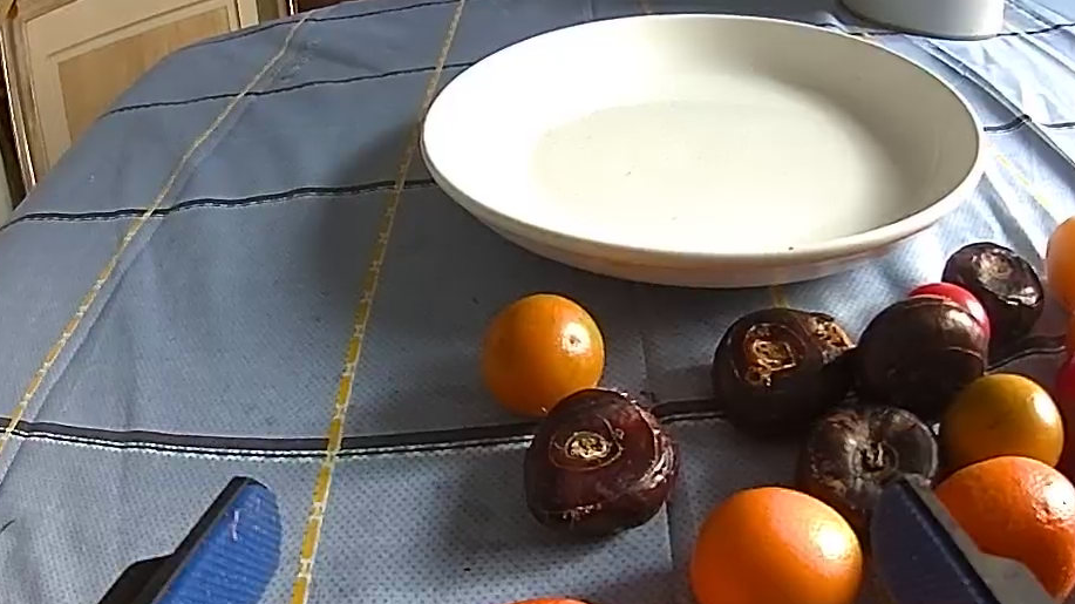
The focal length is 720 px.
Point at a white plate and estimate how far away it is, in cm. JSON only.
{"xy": [665, 149], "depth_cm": 34.3}
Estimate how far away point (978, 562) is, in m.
0.08
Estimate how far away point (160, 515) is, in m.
0.20
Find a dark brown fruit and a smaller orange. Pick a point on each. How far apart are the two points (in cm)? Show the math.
Dark brown fruit: at (599, 462), depth ≈ 18.3 cm
Smaller orange: at (541, 351), depth ≈ 20.7 cm
Gap across the image ≈ 3.1 cm
Depth gap = 20.7 − 18.3 = 2.4 cm
Straight-line distance = √(gap across the image² + depth gap²) = √(3.1² + 2.4²) = 3.9 cm
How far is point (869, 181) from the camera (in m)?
0.31
